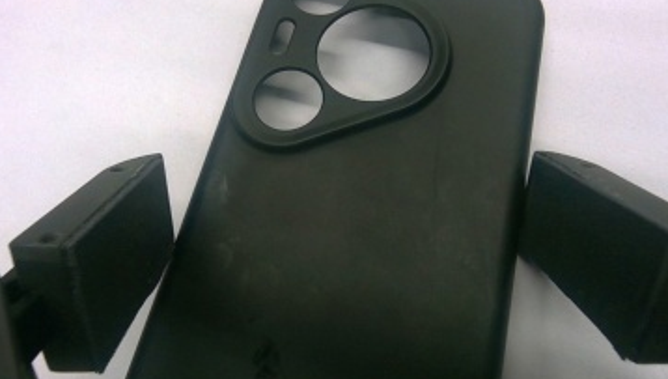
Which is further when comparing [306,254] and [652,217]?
[306,254]

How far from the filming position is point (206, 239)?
0.094 meters

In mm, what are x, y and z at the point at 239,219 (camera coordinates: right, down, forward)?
(-22, 7, 95)

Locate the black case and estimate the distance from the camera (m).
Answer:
[361, 217], 0.093 m

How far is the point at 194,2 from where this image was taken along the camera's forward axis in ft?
0.423

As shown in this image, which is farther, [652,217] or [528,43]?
[528,43]

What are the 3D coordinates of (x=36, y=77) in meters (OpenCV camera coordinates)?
(-0.096, -0.036, 0.125)

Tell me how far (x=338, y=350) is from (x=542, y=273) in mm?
51

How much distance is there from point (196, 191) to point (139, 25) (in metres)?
0.068

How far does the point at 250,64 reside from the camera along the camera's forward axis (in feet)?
0.350

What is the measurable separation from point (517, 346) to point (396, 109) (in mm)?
60

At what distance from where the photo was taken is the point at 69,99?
0.397ft

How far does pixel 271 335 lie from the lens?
0.086 metres

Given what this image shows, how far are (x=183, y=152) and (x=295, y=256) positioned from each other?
0.155 feet

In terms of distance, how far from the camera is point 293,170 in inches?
3.84

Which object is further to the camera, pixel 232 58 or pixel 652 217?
pixel 232 58

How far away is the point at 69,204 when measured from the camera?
69 millimetres

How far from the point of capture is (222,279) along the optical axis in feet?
0.298
